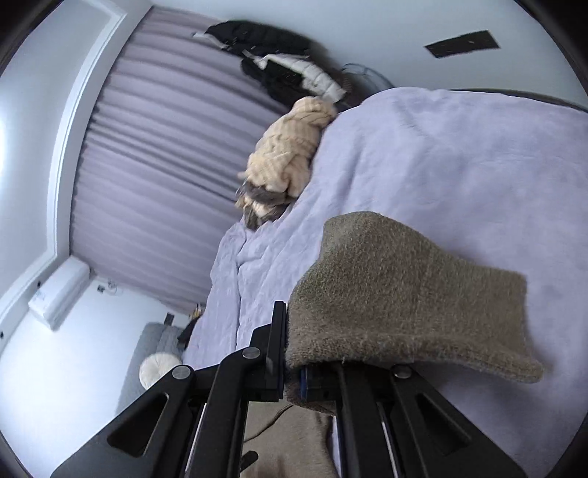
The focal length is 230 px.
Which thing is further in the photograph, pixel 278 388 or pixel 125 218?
pixel 125 218

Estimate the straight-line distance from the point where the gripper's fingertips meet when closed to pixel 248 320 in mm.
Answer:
472

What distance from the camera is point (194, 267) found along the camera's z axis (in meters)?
2.138

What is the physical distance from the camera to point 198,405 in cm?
6.1

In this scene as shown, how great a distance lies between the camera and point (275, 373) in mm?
72

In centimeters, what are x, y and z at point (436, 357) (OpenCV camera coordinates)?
(5.7, 4.0, 6.7)

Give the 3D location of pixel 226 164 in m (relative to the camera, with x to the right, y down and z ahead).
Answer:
(-0.499, -0.724, 1.721)

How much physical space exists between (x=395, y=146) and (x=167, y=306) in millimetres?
2759

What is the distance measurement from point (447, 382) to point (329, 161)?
0.412m

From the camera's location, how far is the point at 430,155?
0.604 feet

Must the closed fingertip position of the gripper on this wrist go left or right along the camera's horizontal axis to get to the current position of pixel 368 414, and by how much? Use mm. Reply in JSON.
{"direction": "right", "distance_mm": 21}

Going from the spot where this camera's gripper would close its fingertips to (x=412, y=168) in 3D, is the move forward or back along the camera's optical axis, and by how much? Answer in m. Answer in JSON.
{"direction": "forward", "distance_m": 0.073}

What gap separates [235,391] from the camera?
0.058m

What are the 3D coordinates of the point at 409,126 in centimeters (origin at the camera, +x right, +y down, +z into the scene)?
(15.8, -16.4, 23.0)

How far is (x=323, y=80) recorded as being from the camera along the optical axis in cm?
119.3

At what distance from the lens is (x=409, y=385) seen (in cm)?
5.7

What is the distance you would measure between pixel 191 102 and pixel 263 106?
1.948ft

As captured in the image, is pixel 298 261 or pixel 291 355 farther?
pixel 298 261

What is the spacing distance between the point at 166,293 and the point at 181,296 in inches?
7.46

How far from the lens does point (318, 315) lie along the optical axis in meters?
0.092

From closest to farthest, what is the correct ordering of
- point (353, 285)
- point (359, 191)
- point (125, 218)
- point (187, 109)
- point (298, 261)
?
1. point (353, 285)
2. point (359, 191)
3. point (298, 261)
4. point (187, 109)
5. point (125, 218)

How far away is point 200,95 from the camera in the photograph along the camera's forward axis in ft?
4.627

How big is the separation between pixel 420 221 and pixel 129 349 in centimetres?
243.7

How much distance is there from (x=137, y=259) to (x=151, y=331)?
2.557ft

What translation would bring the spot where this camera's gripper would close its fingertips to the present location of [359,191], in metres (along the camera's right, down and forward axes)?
(0.099, -0.123, 0.168)

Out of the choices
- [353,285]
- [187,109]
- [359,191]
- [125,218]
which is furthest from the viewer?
[125,218]

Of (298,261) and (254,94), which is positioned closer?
(298,261)
